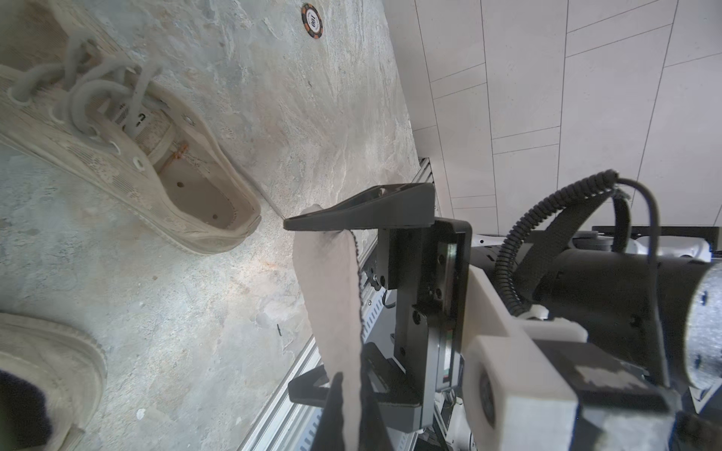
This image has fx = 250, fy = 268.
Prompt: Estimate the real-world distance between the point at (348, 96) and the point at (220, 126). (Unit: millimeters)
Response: ~250 millimeters

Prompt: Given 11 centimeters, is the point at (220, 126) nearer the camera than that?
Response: nope

